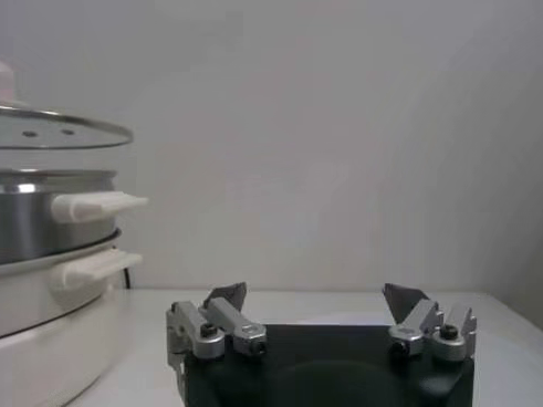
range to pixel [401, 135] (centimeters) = 61.6
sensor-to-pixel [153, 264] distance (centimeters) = 69.2
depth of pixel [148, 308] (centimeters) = 60.5
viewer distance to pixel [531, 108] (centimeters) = 58.9
